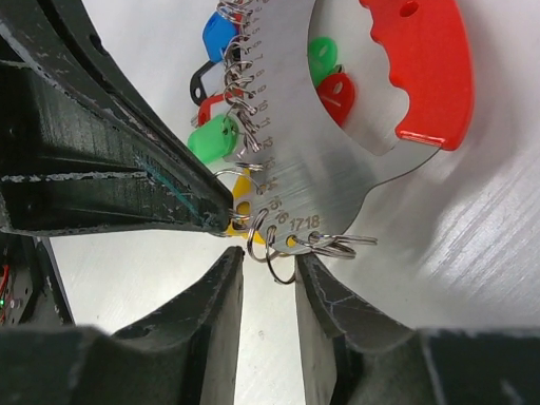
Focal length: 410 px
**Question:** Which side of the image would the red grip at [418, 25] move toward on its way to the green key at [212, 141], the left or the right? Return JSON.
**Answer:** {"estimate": "left"}

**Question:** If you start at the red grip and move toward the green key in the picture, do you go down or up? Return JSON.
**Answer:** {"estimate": "down"}

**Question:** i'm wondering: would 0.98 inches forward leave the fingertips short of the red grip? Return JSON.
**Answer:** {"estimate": true}

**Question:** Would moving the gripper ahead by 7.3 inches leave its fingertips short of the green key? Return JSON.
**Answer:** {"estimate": false}

